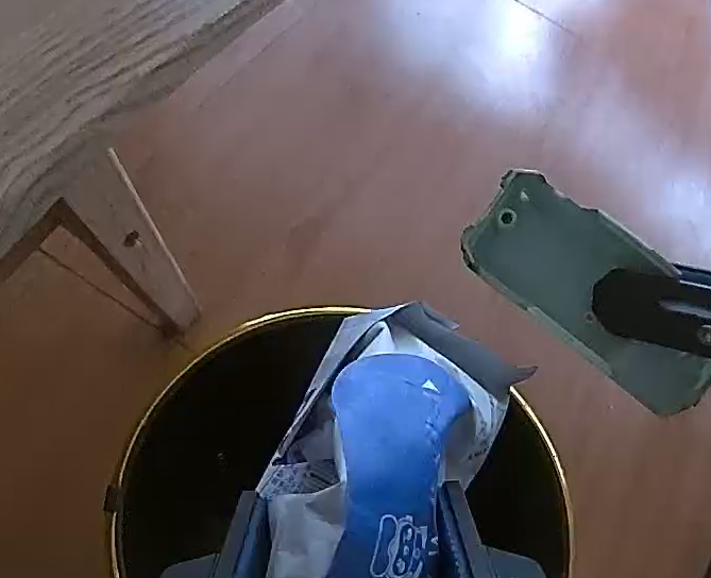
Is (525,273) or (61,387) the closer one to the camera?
(525,273)

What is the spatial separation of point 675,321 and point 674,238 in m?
0.84

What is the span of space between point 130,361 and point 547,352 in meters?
0.46

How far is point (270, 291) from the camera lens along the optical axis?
67.5 centimetres

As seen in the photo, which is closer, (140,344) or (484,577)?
(484,577)

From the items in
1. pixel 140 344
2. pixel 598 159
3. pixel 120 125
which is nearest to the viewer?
pixel 120 125

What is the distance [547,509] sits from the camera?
373 mm

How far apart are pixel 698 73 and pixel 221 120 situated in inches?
38.16

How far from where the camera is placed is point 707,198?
3.172 ft

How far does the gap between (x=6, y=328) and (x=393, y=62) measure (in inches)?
24.19

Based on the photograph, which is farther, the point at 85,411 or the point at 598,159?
the point at 598,159

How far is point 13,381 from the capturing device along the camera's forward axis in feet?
1.85

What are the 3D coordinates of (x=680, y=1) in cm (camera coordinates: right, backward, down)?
(75.6, -129.5, -68.7)

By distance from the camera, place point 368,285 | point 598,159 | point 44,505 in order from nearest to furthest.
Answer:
point 44,505 < point 368,285 < point 598,159

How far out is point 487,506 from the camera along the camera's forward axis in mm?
430

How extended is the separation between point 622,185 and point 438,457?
2.959 ft

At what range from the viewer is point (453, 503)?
105mm

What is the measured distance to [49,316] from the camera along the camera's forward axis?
601 mm

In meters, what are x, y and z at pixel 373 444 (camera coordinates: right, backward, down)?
(0.003, -0.108, 0.026)

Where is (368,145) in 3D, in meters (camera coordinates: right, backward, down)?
(0.016, -0.800, -0.179)

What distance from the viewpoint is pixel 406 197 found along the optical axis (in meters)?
0.78

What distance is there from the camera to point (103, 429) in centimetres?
56.6

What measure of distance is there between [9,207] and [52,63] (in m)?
0.05
